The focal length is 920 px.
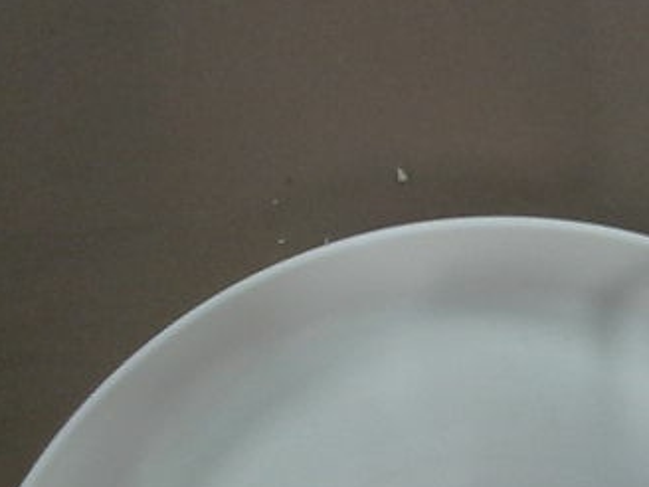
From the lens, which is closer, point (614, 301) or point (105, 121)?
point (614, 301)

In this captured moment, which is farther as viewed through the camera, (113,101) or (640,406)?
(113,101)

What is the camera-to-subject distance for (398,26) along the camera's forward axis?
17.9 centimetres

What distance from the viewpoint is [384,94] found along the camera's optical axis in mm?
178

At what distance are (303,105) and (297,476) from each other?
0.070m

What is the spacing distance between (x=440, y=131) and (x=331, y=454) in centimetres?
6.4

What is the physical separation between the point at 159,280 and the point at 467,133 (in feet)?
0.213

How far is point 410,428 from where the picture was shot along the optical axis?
0.530 ft

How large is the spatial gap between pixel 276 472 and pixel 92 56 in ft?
0.289

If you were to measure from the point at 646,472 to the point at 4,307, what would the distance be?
122 mm

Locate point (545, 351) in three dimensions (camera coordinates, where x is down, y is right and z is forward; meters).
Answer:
(0.019, 0.039, 0.159)

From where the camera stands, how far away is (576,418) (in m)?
0.159

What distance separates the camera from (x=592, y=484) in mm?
158

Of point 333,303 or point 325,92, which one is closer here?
point 333,303

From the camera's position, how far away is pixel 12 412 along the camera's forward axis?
177mm

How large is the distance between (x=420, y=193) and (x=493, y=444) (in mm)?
49

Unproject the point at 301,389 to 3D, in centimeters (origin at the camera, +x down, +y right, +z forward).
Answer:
(2.6, -0.4, 16.2)

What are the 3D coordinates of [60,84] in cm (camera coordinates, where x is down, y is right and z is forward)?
(-3.1, -5.1, 18.5)

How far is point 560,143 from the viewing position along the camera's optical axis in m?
0.172

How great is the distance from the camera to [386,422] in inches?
6.38

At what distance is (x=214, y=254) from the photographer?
0.581 feet
